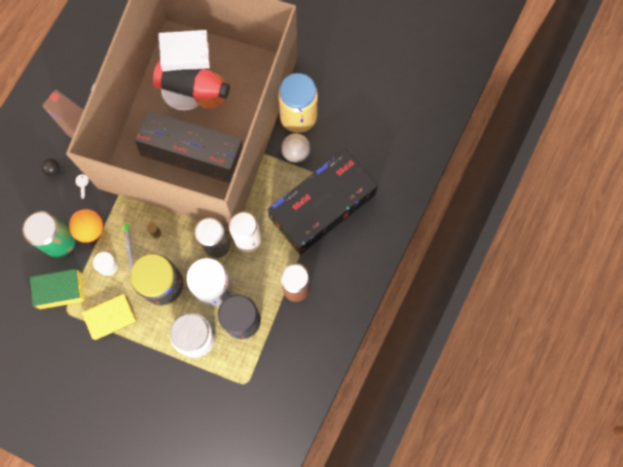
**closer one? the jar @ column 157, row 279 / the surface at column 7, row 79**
The jar @ column 157, row 279 is nearer.

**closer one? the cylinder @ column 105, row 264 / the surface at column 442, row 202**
The cylinder @ column 105, row 264 is nearer.

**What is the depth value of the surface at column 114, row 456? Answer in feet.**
It's about 4.9 ft away.

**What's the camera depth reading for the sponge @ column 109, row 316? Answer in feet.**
Its depth is about 5.0 ft.

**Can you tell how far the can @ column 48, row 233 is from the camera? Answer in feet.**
The camera is 4.8 ft from the can @ column 48, row 233.

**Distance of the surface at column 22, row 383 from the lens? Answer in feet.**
Approximately 5.0 ft.

